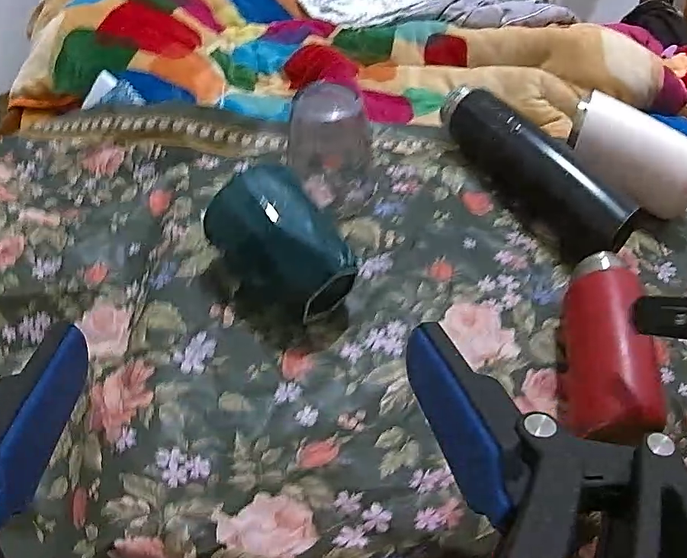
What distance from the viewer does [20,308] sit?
297 mm

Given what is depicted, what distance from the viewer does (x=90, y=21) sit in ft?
1.968

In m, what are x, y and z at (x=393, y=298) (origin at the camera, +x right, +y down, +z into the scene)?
(0.033, 0.013, 0.310)

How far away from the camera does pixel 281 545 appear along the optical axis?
0.204m

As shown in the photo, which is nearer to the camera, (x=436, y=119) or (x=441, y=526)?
(x=441, y=526)

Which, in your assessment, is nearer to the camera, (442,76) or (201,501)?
(201,501)

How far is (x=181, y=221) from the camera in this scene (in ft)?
1.132

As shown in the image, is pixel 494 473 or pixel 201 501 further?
pixel 201 501

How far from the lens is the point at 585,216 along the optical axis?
12.42 inches

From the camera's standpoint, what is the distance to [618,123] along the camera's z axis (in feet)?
1.168

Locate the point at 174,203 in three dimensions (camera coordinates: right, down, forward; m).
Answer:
(-0.137, -0.060, 0.362)

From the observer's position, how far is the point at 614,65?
2.179ft

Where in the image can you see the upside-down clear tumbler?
[329, 141]

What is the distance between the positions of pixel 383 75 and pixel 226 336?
58.7 centimetres

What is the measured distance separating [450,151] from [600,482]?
0.388m

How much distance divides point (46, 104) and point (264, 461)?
2.348ft

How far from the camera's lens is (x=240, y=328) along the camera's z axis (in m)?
0.285

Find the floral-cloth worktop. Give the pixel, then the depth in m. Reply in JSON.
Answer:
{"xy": [232, 461], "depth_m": 0.228}

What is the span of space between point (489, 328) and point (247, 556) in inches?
7.83
